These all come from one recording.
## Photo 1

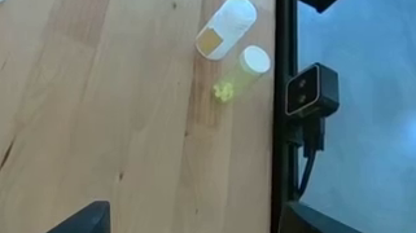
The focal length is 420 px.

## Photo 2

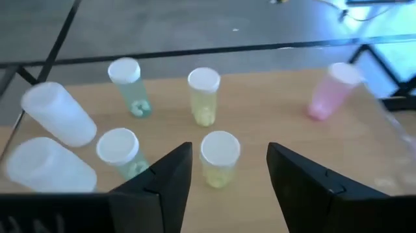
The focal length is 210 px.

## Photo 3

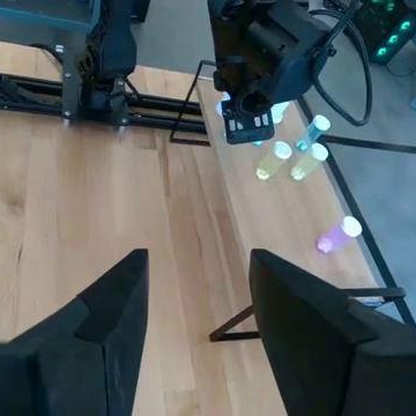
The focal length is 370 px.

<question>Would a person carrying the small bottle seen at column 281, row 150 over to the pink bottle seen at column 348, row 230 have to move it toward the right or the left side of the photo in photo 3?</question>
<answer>right</answer>
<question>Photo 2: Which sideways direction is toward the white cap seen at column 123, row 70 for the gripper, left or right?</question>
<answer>left</answer>
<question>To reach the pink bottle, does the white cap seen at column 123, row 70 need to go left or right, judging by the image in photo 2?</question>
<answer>right</answer>
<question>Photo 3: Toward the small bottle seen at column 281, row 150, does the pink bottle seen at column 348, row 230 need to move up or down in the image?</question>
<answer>up</answer>
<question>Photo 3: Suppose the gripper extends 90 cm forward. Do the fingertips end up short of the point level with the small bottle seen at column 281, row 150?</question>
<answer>no</answer>
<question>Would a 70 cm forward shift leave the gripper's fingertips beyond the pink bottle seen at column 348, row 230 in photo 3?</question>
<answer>yes</answer>
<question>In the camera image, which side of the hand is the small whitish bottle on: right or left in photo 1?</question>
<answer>right</answer>
